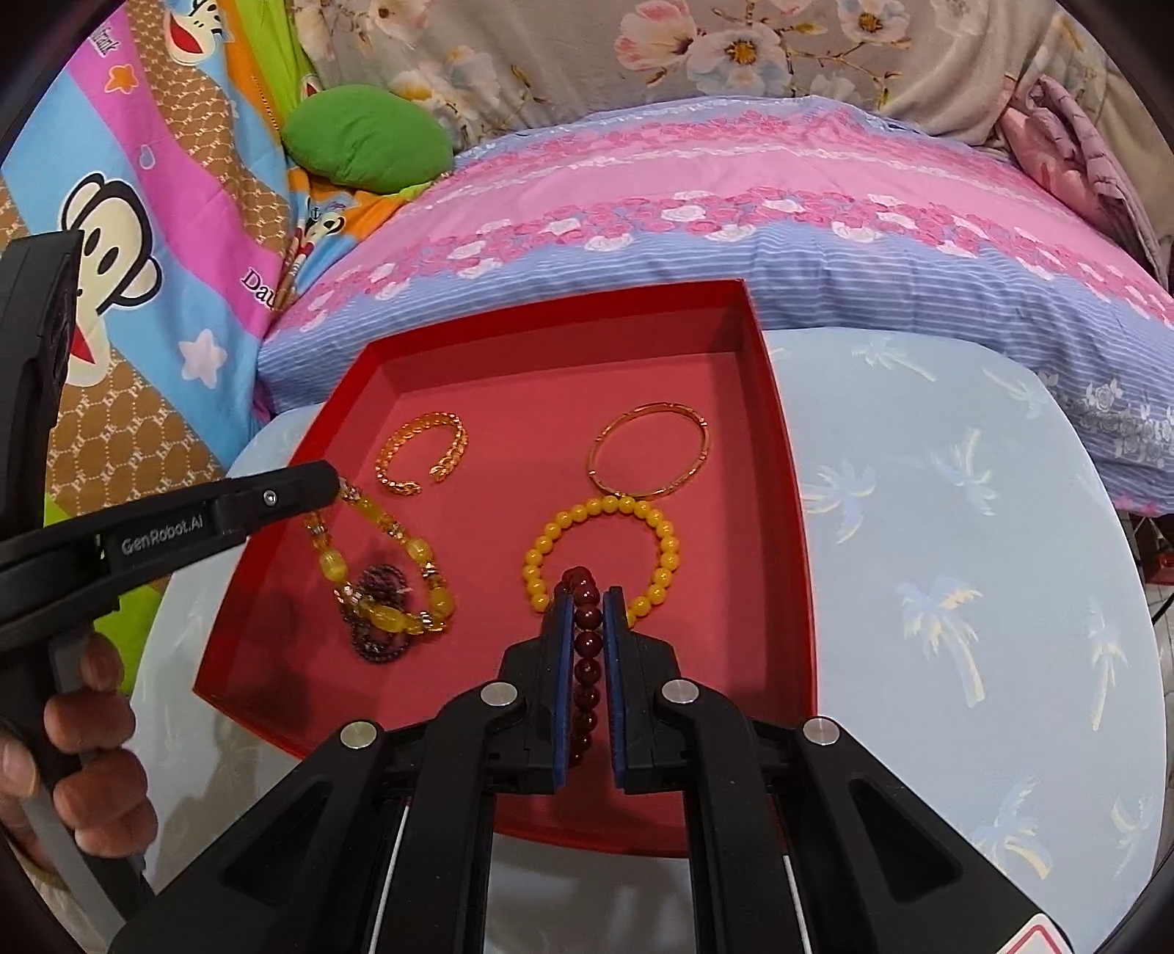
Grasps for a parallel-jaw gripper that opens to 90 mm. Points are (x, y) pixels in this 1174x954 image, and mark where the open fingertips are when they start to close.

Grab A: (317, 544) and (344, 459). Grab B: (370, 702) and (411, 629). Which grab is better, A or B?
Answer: A

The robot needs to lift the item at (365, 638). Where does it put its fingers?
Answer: [[274, 613], [356, 459]]

